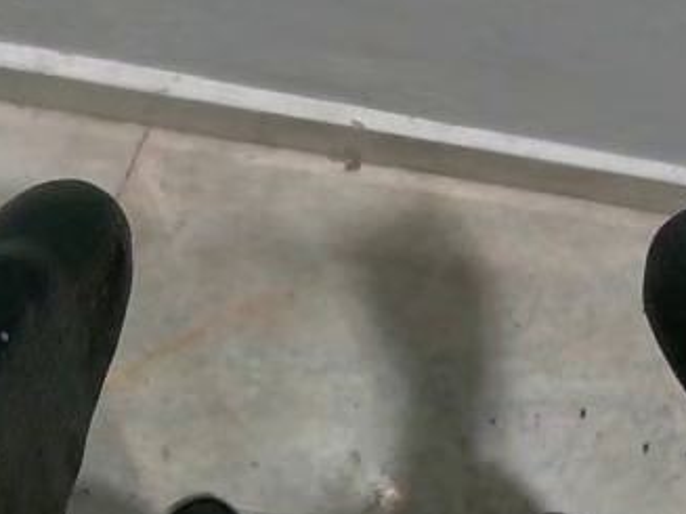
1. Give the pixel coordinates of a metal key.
I'd need a view that shows the metal key, and this one doesn't.
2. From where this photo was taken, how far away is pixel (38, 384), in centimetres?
7.4 centimeters.
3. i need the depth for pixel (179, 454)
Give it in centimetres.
68.2 centimeters.
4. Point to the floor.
(288, 286)
